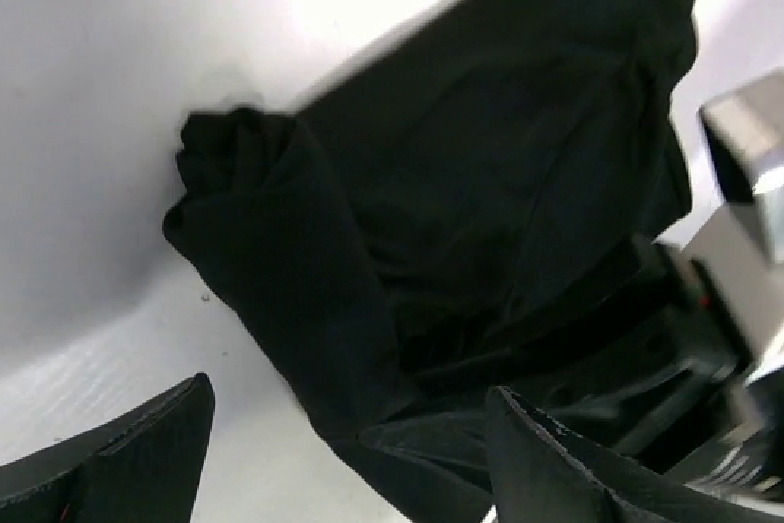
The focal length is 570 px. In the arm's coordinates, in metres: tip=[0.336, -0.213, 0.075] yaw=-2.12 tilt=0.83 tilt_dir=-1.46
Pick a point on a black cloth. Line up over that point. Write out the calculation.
Black cloth: at (387, 228)
Spot straight below the gripper: (244, 330)
Gap right in the picture ≈ 0.064 m
Gap up in the picture ≈ 0.024 m
Picture right, in the arm's axes = (cos(yaw), sin(yaw)) = (cos(-2.12), sin(-2.12)) = (-0.522, -0.853)
Picture up, in the arm's axes = (-sin(yaw), cos(yaw)) = (0.853, -0.522)
Move = gap right × picture right + gap up × picture up = 0.064 × (-0.522, -0.853) + 0.024 × (0.853, -0.522) = (-0.013, -0.067) m
New position = tip + move = (0.336, -0.213) + (-0.013, -0.067) = (0.323, -0.280) m
Length of the move = √((-0.013)² + (-0.067)²) = 0.068 m
Lined up already (within 0.02 m)? 0.068 ≥ 0.02, so no
